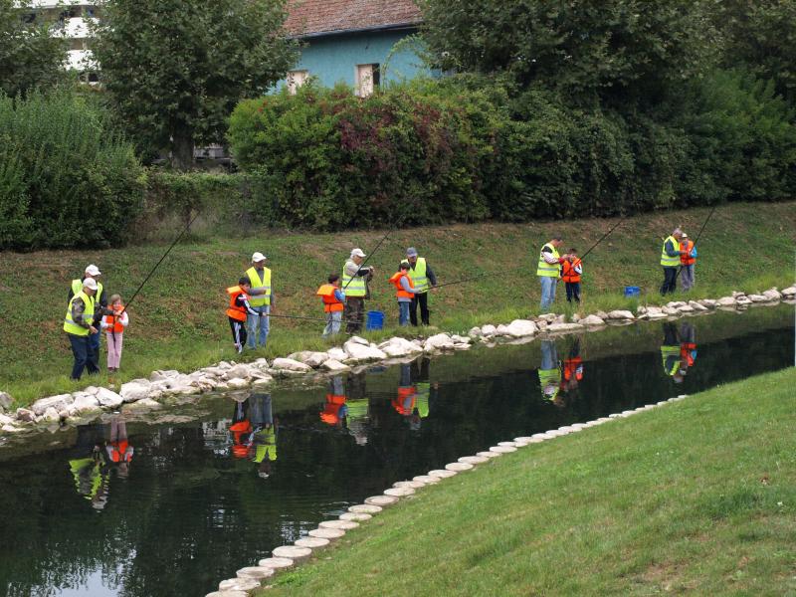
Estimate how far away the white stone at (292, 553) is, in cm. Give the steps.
Edges: (273, 550), (310, 555)
Physical size ≈ 34.0 cm
Size in pixels = √((310 - 273)² + (555 - 550)²) = 37 px
Focal length ≈ 1190 px
Distance from the camera = focal length × physical size / size in pixels = 1190 × 34.0 / 37 = 1093.5 cm
